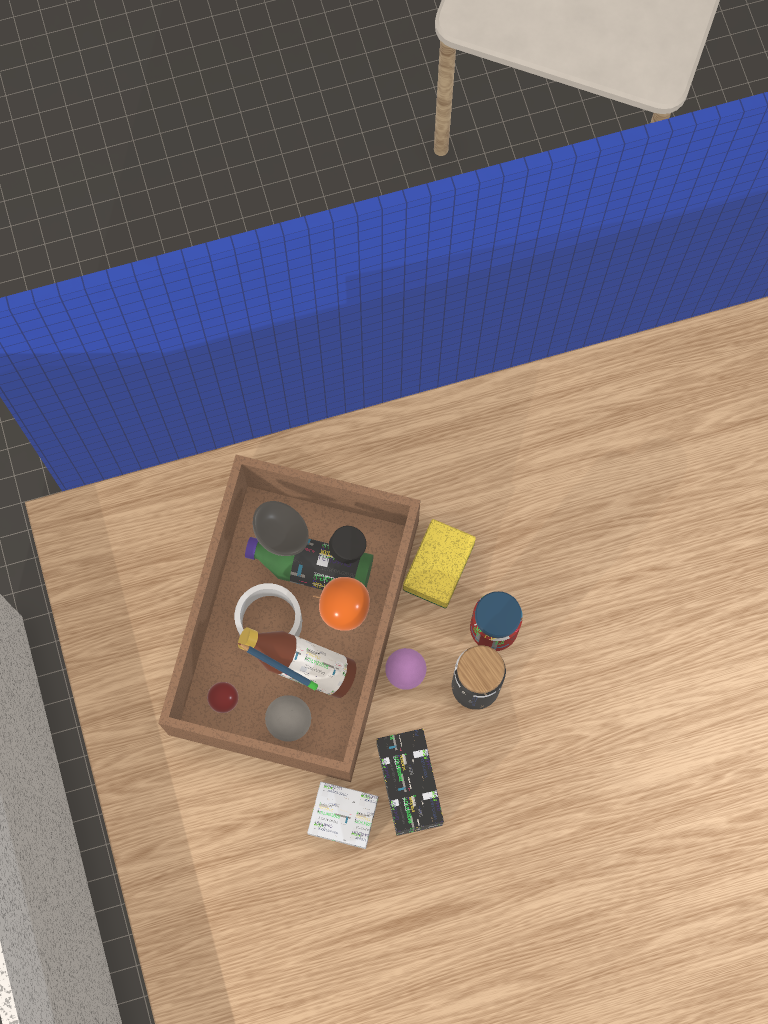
Are the camera and the ball at (405, 668) less than 5.5 m apart? (Y/N)
Y
Are the camera and the jar at (478, 677) less than 5.5 m apart? (Y/N)
Y
Are the camera and the bottle at (303, 660) less than 2 m apart? (Y/N)
N
Are the camera and the box at (409, 782) less than 4.5 m apart? (Y/N)
Y
Are the camera and the surface at (276, 699) less than 1 m apart? (Y/N)
N
Are the camera and the surface at (326, 610) less than 1 m apart? (Y/N)
N
Say how far the jar at (478, 677) is from the box at (409, 782). Tell me briefly.
Somewhere around 0.17 m.
Length of the straight line joining the bottle at (303, 660) and the ball at (405, 668)? Tell me briefly.
About 0.14 m apart.
